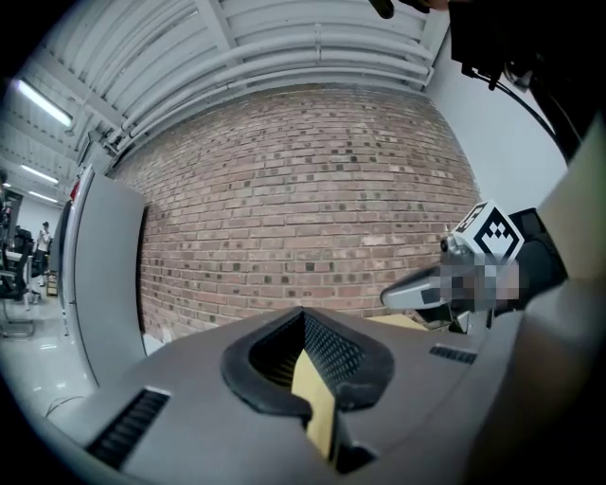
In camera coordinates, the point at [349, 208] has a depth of seventy centimetres.
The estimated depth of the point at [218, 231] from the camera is seventy-five centimetres.
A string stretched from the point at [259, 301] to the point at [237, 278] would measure seventeen centimetres.
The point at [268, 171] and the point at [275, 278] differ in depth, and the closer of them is the point at [275, 278].
